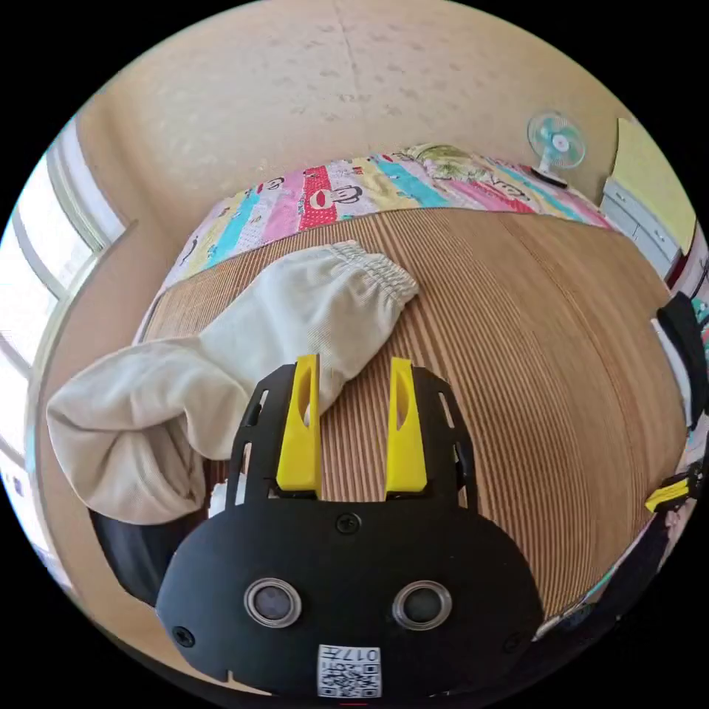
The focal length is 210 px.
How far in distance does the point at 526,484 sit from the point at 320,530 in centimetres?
23.3

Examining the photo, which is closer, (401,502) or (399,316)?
(401,502)

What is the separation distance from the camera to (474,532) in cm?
4.1

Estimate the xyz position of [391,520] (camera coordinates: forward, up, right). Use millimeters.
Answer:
(47, -43, 9)

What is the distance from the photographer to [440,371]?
0.23m

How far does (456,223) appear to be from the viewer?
0.36 metres

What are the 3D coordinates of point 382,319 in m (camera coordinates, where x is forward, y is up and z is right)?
(0.242, 0.050, 0.029)

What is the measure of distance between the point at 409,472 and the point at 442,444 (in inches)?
0.70

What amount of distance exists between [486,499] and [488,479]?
0.069 ft

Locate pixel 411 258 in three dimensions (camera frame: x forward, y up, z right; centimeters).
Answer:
(31.7, 17.2, 9.0)

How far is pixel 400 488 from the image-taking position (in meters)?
0.06

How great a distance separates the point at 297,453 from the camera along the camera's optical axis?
69 mm

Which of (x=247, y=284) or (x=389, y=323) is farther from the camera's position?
(x=247, y=284)

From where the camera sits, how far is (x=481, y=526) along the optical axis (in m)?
0.04

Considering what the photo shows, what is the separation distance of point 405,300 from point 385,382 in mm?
112

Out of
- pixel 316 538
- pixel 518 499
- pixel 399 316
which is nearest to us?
pixel 316 538

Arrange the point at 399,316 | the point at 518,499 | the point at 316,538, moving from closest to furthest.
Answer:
the point at 316,538, the point at 518,499, the point at 399,316

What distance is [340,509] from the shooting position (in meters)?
0.05

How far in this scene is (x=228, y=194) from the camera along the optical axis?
762 mm

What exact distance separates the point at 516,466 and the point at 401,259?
1.091ft

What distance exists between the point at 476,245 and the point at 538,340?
21.4cm

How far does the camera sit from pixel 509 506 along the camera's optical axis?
0.490ft

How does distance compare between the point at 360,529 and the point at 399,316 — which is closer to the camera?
the point at 360,529
